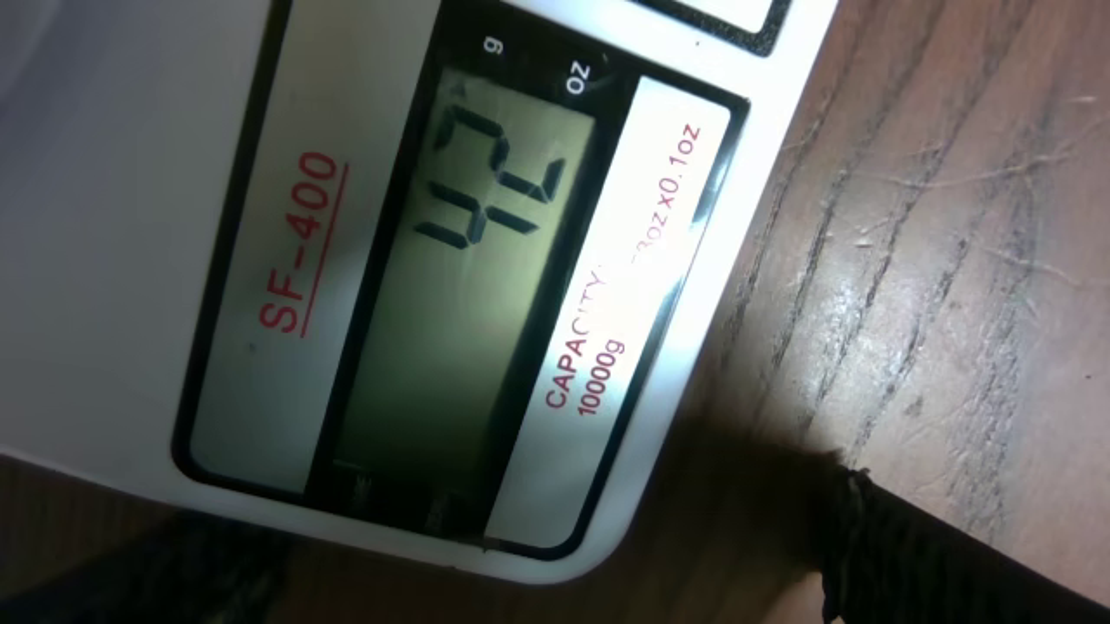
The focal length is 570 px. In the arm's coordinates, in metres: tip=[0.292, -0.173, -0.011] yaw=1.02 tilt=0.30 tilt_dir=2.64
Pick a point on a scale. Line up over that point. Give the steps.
Scale: pixel (375, 215)
Where the gripper would land: (552, 512)
Error right in the picture ~ -0.022 m
Error up in the picture ~ 0.049 m
Picture right, in the arm's axes = (cos(yaw), sin(yaw)) = (cos(1.02), sin(1.02)) = (0.523, 0.852)
Picture up, in the arm's axes = (-sin(yaw), cos(yaw)) = (-0.852, 0.523)
Move = error right * picture right + error up * picture up = -0.022 * (0.523, 0.852) + 0.049 * (-0.852, 0.523) = (-0.053, 0.007) m
Target = tip + move = (0.292, -0.173) + (-0.053, 0.007) = (0.239, -0.166) m
Length of the move = sqrt((-0.053)**2 + 0.007**2) = 0.053 m
Lined up already (within 0.02 m)? 0.053 >= 0.02, so no
